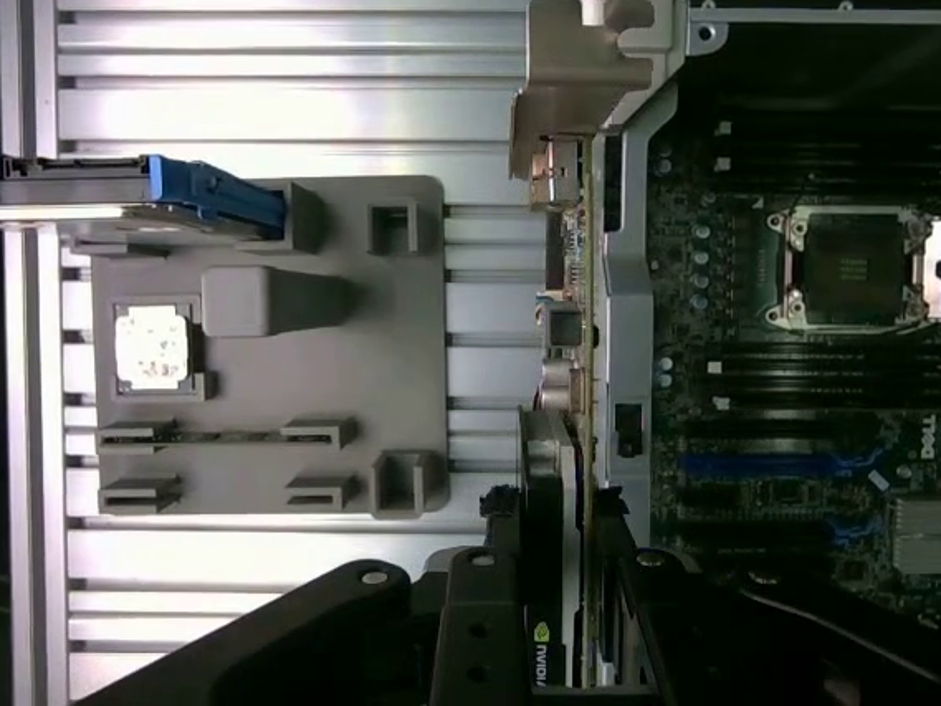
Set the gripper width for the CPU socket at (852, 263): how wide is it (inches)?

about 3.3 inches

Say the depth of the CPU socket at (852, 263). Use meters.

about 0.385 meters

